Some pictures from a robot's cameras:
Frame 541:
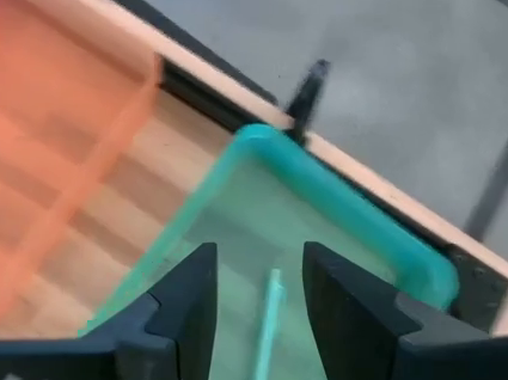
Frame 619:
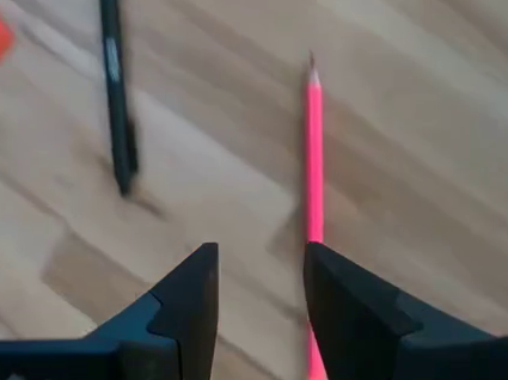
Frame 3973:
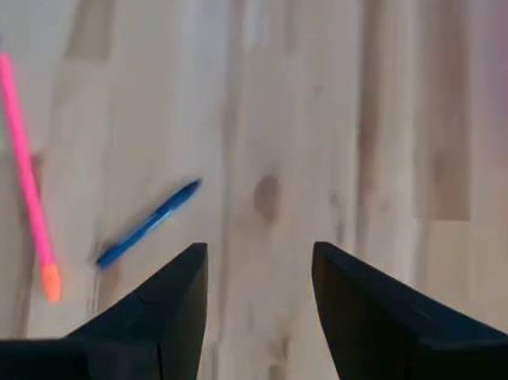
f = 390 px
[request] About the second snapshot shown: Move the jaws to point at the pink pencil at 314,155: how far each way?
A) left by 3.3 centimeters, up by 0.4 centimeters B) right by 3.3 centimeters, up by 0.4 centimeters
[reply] B
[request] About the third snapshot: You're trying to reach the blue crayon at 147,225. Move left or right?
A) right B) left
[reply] B
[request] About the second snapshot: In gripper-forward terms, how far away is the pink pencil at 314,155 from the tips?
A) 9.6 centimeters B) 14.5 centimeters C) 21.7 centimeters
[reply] A
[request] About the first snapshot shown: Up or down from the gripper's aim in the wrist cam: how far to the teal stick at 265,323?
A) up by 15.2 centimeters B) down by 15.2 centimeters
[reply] B
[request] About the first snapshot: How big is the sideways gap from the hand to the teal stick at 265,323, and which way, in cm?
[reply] right by 1.9 centimeters
